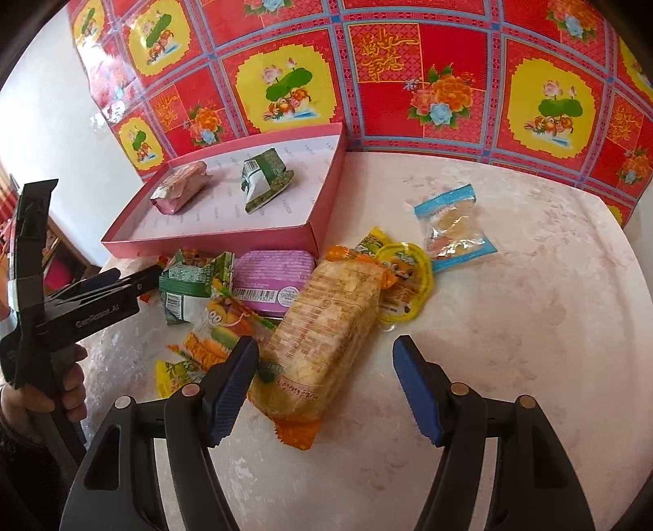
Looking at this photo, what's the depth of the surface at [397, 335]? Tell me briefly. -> Along the camera's viewing axis, the surface at [397, 335] is 13.0 cm out.
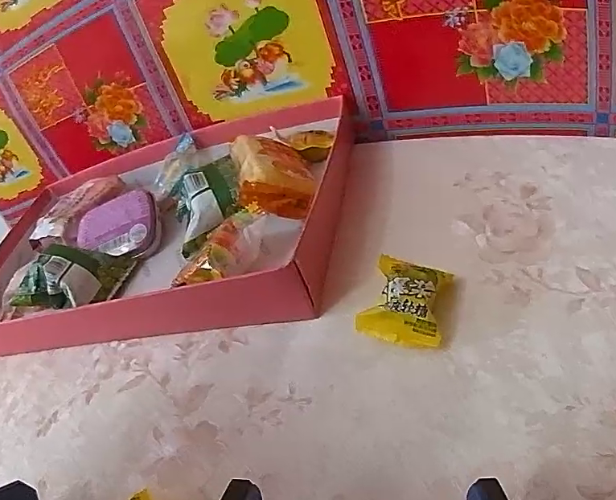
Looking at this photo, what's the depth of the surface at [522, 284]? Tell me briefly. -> Along the camera's viewing axis, the surface at [522, 284] is 19.3 cm out.
